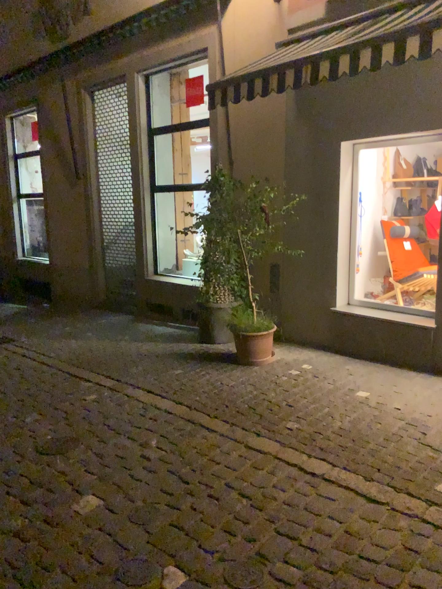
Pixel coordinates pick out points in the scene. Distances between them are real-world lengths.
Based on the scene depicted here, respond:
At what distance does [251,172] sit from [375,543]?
3.58 metres

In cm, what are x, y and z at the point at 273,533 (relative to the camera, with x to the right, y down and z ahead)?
(27, 123, 246)

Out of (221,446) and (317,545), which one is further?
(221,446)

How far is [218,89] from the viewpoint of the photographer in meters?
4.48

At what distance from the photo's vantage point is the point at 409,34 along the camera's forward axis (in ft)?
10.4

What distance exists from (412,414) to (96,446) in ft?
7.58

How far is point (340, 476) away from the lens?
2.95 m

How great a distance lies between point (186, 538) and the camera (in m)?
2.44

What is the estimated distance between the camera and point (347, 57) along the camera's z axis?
343cm

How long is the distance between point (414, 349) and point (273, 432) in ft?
6.22

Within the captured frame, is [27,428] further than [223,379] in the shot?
No

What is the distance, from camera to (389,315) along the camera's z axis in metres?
4.88

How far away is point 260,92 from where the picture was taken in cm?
407

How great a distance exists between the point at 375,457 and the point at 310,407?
33.6 inches

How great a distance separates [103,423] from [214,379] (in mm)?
1208

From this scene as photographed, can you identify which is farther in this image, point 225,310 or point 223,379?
point 225,310

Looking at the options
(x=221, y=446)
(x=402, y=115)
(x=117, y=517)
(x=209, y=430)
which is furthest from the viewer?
(x=402, y=115)

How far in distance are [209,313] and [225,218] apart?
995mm

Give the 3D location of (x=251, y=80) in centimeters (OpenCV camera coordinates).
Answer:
(26, -175, 413)

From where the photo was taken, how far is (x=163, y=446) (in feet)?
11.2

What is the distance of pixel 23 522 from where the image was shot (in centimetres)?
257

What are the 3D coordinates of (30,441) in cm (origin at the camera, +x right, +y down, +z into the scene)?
(-136, 110, 350)

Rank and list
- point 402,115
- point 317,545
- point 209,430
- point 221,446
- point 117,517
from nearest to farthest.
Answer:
point 317,545 < point 117,517 < point 221,446 < point 209,430 < point 402,115
